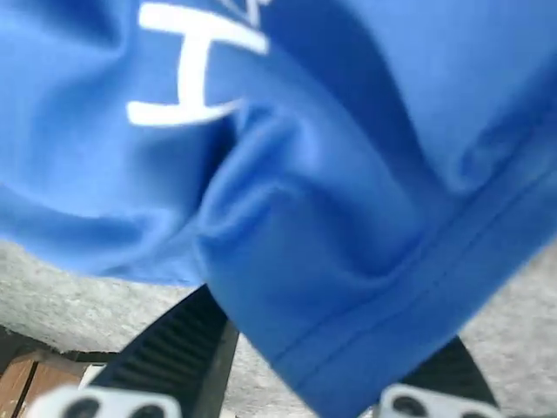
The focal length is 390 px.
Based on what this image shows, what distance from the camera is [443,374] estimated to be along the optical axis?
0.263 ft

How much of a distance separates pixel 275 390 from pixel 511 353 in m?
0.120

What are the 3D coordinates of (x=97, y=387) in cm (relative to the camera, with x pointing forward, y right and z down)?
(7.6, -3.6, 3.4)

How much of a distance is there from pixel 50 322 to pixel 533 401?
240 millimetres

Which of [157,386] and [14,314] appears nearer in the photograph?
[157,386]

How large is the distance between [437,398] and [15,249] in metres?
0.163

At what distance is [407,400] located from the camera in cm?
7.4

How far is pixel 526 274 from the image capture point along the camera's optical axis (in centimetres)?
11.0

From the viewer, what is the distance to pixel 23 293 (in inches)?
7.51

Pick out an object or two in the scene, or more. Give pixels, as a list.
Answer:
- blue shirt (348, 219)

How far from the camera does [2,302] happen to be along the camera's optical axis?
0.675ft

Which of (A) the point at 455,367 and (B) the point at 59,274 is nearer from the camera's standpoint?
(A) the point at 455,367

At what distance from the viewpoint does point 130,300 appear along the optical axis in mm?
172

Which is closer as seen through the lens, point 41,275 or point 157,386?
point 157,386

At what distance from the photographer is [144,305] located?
174mm

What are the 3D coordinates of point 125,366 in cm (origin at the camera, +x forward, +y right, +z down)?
(8.3, -3.4, 3.3)

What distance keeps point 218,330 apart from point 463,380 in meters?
0.057

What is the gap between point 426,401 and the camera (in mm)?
72
